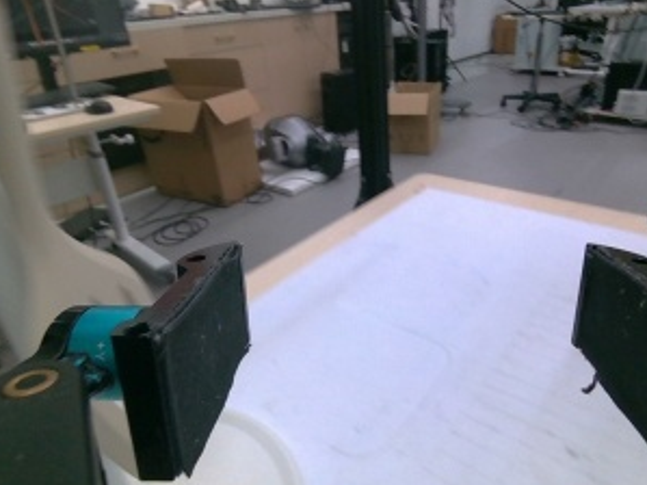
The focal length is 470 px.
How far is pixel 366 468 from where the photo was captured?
1.055 ft

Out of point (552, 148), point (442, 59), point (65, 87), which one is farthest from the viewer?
point (442, 59)

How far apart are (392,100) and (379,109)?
1.286 m

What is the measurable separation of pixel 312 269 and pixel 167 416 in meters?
0.496

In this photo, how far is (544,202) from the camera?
694 mm

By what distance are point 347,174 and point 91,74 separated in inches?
51.93

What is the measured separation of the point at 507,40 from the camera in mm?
5292

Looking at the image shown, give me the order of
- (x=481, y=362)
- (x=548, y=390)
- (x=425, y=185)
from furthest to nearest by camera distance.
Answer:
(x=425, y=185)
(x=481, y=362)
(x=548, y=390)

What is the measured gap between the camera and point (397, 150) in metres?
2.838

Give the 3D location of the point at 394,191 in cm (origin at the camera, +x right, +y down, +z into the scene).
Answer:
(12.0, -8.5, 77.5)

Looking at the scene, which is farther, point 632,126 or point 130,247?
point 632,126

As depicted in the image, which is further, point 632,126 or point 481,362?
point 632,126

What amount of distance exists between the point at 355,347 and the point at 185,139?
2024 mm

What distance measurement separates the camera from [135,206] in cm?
244.0

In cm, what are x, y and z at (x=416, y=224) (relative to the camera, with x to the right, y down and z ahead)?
(13.1, -2.6, 65.0)

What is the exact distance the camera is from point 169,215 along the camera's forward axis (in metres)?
2.312

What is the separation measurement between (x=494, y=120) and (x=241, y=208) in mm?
2149

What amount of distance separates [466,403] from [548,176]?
2.292 metres

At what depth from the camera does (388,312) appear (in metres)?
0.478

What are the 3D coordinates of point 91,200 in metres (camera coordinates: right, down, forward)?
(-1.059, -0.194, 2.250)

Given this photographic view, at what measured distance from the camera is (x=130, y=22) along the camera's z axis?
7.756ft

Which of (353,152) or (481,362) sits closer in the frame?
(481,362)

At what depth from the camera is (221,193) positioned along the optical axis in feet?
7.569
